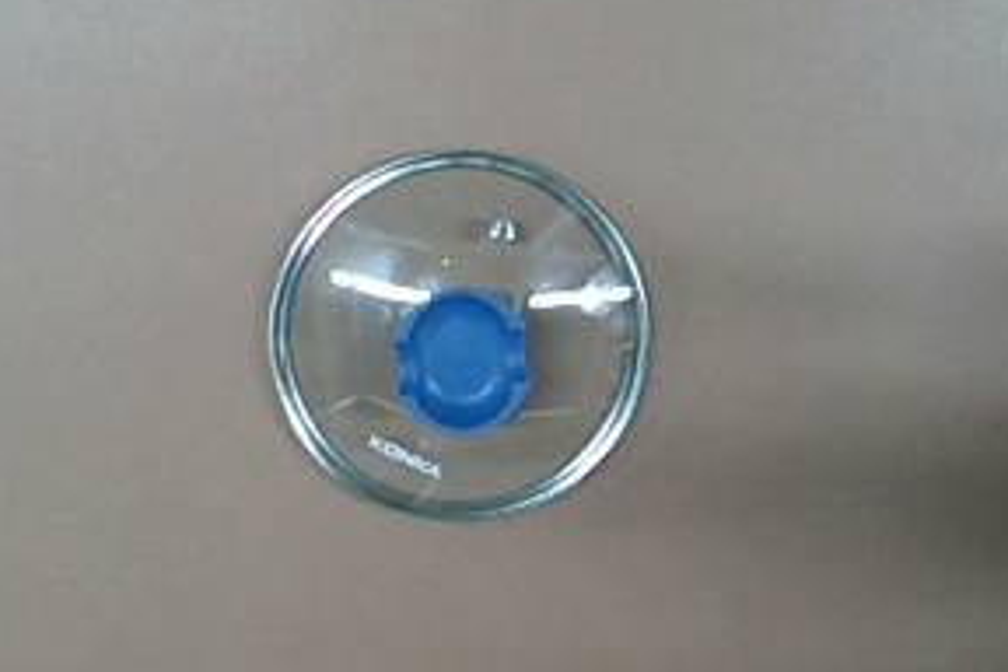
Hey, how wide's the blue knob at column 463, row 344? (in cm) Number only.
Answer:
5.2
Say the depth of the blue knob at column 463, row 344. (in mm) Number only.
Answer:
563
